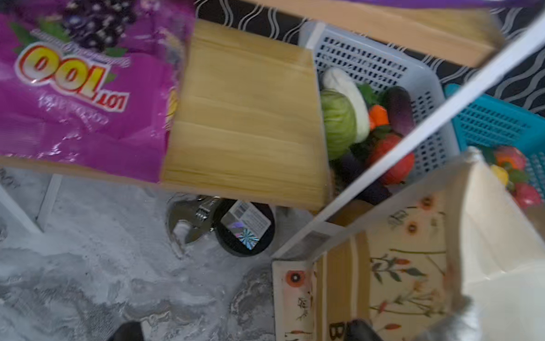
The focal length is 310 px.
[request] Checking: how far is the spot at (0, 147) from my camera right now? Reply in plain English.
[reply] The depth at the spot at (0, 147) is 18.8 cm.
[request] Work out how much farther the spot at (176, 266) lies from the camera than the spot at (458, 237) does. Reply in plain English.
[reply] Relative to the spot at (458, 237), the spot at (176, 266) is further back by 17.8 cm.
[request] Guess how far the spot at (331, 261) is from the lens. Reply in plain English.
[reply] The spot at (331, 261) has a depth from the camera of 33.4 cm.
